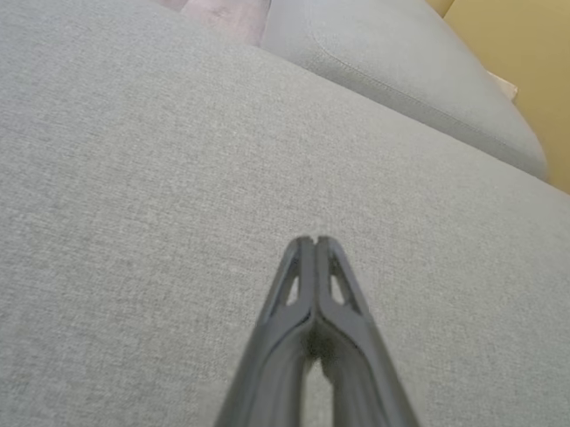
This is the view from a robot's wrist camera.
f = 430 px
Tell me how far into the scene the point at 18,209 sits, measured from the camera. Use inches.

7.6 inches

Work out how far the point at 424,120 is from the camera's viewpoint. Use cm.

71.4 centimeters

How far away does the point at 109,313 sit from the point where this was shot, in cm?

17.9 centimeters

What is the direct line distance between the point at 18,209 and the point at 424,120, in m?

0.650 meters

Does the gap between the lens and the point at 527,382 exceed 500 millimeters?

nope

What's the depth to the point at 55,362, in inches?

6.3 inches

